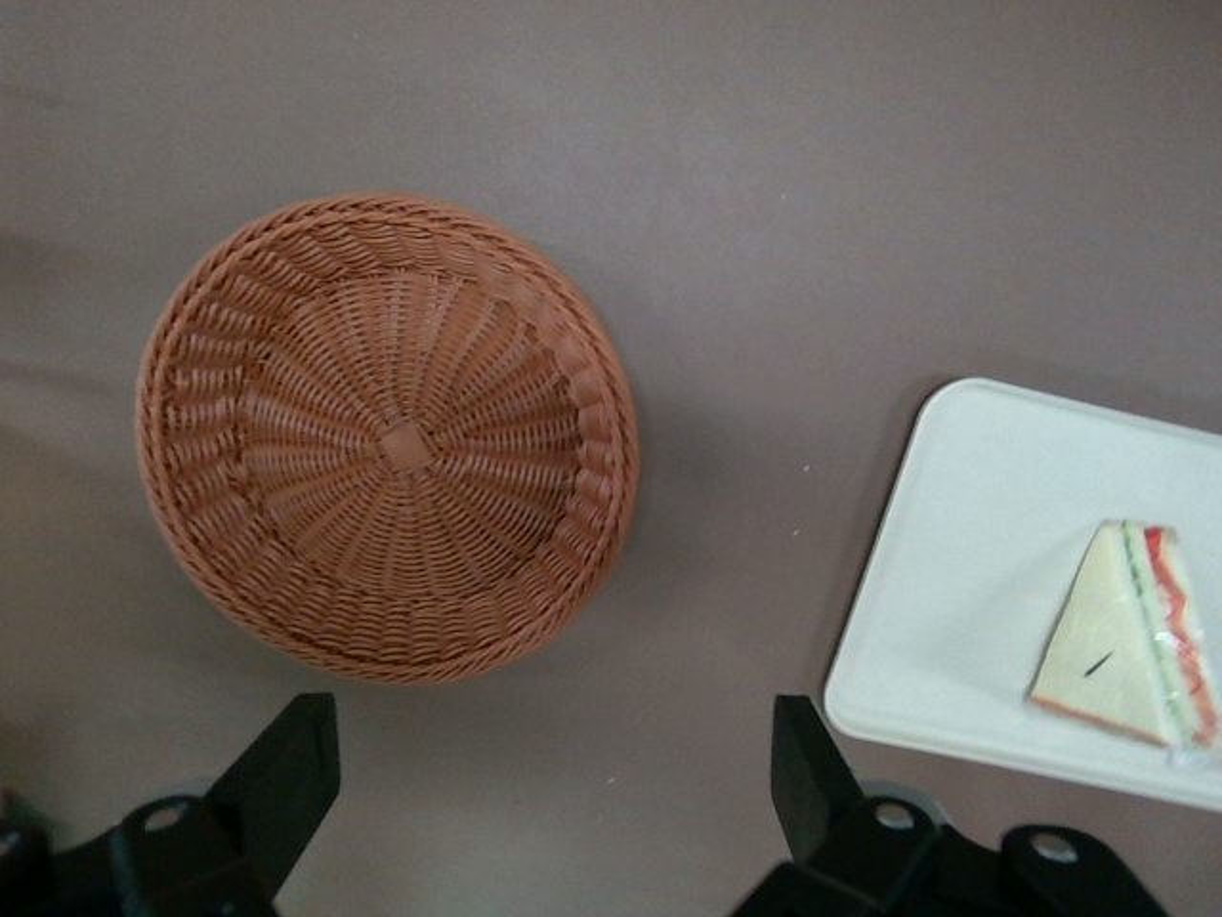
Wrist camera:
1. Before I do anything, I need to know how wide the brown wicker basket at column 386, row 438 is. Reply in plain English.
The span of the brown wicker basket at column 386, row 438 from edge to edge is 29.0 cm.
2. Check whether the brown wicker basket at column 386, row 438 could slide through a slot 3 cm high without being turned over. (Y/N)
N
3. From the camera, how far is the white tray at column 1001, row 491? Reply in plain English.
The white tray at column 1001, row 491 lies at roughly 49.4 cm from the camera.
